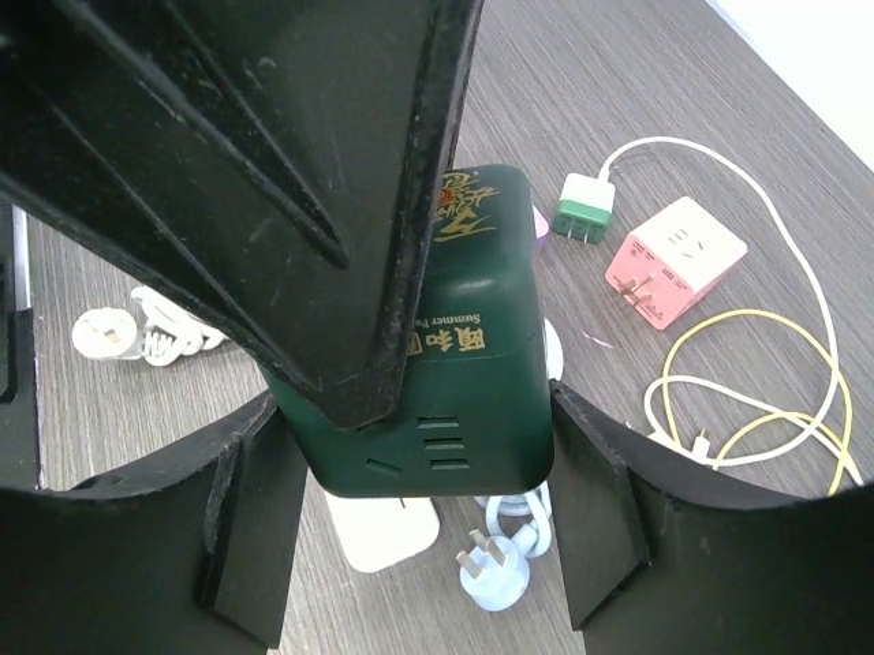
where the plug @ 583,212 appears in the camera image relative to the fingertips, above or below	Above.
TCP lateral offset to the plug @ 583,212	11.2 centimeters right.
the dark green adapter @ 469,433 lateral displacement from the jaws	0.9 centimeters right.
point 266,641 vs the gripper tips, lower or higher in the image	Lower.
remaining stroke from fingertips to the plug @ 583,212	24.6 centimeters.
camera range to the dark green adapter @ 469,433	10.5 centimeters.
